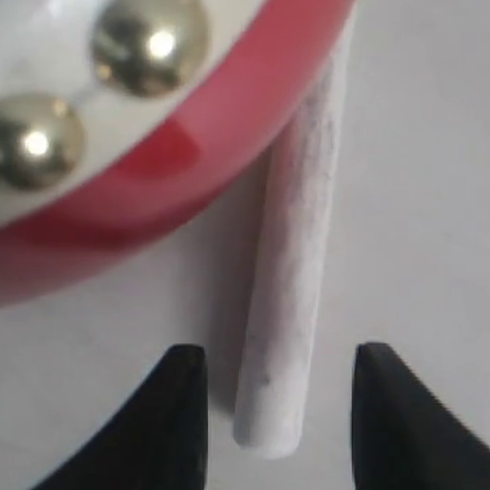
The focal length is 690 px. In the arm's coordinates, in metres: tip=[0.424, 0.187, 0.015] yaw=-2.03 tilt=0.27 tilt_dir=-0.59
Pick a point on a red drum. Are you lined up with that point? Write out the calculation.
Red drum: pixel (78, 133)
Spot straight below the gripper: (272, 342)
Offset right in the image ≈ -0.022 m
Offset up in the image ≈ 0.044 m
Image right, in the arm's axes = (cos(yaw), sin(yaw)) = (cos(-2.03), sin(-2.03)) = (-0.443, -0.896)
Image up, in the arm's axes = (-sin(yaw), cos(yaw)) = (0.896, -0.443)
Move = offset right × image right + offset up × image up = -0.022 × (-0.443, -0.896) + 0.044 × (0.896, -0.443) = (0.049, 0.000) m
New position = tip + move = (0.424, 0.187) + (0.049, 0.000) = (0.473, 0.187) m
Distance to move = √(0.049² + 0.000²) = 0.049 m
Lined up (within 0.02 m)? 0.049 ≥ 0.02, so no
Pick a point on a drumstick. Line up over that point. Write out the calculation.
Drumstick: pixel (274, 372)
Spot straight below the gripper: (272, 342)
Offset right in the image ≈ 0.000 m
Offset up in the image ≈ -0.008 m
Image right, in the arm's axes = (cos(yaw), sin(yaw)) = (cos(-2.03), sin(-2.03)) = (-0.443, -0.896)
Image up, in the arm's axes = (-sin(yaw), cos(yaw)) = (0.896, -0.443)
Move = offset right × image right + offset up × image up = 0.000 × (-0.443, -0.896) + (-0.008) × (0.896, -0.443) = (-0.007, 0.004) m
New position = tip + move = (0.424, 0.187) + (-0.007, 0.004) = (0.417, 0.191) m
Distance to move = √((-0.007)² + 0.004²) = 0.008 m
Lined up already (within 0.02 m)? 0.008 < 0.02, so yes
